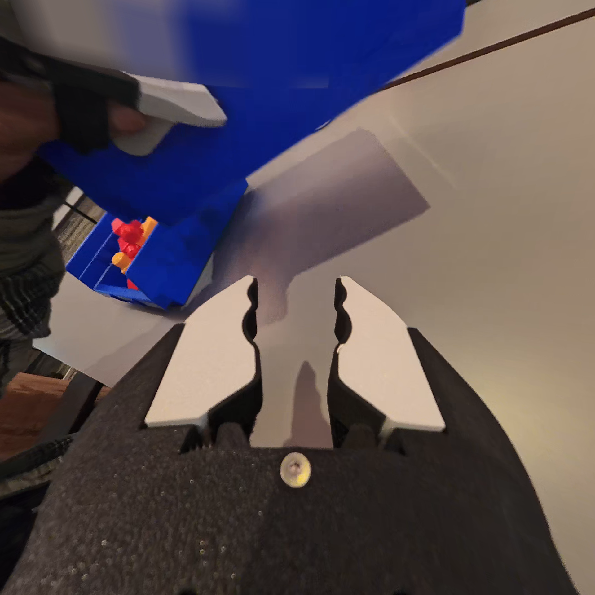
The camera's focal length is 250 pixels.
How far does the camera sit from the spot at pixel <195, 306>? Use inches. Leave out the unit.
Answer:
15.0
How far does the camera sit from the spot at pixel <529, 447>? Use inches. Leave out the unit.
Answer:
6.3
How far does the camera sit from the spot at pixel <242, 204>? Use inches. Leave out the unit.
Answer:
18.1
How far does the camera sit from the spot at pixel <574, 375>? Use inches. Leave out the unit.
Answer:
6.6
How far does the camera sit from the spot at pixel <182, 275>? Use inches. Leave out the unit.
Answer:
15.0
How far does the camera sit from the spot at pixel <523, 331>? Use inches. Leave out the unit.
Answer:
7.5
